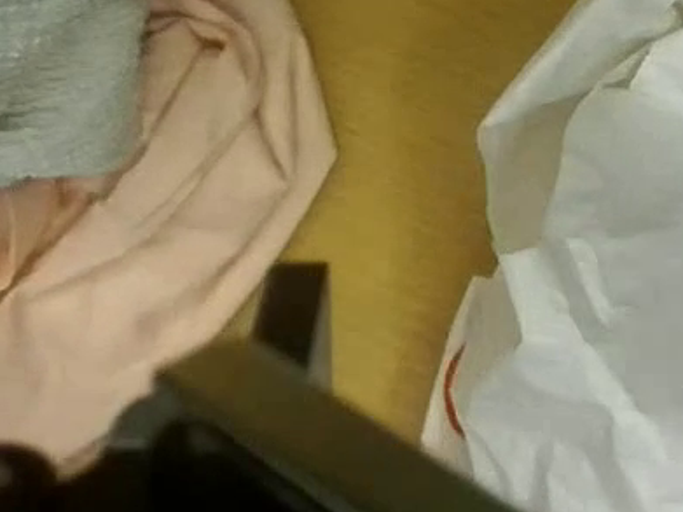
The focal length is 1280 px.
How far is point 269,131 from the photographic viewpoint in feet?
1.626

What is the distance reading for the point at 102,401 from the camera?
1.799ft

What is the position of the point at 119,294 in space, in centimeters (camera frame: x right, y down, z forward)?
(-8.7, 1.4, 52.2)

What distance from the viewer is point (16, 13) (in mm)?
386

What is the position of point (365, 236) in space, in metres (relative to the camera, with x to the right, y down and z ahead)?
(0.011, -0.008, 0.525)

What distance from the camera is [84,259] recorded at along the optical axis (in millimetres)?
514

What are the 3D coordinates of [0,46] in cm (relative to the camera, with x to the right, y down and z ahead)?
(-10.1, -6.3, 38.5)

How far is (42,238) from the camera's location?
0.517 m

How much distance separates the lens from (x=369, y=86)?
1.660 feet

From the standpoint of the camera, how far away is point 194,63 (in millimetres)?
488

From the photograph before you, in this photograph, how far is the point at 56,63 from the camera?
0.408 metres

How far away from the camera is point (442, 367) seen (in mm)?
524
